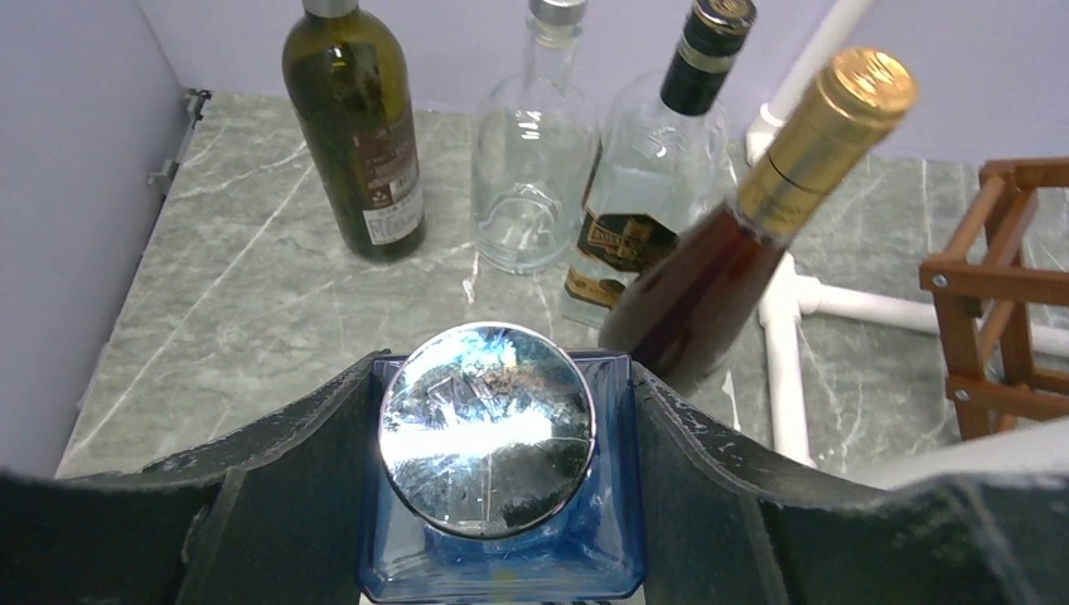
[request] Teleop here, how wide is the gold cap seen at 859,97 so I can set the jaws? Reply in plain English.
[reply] roughly 2.6 cm
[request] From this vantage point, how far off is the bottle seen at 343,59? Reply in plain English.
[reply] I'd estimate 30.9 cm.
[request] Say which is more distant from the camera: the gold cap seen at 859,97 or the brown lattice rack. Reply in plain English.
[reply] The brown lattice rack is deeper.
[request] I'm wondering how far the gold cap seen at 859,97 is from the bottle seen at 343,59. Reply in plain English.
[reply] I'd say 26.5 cm.
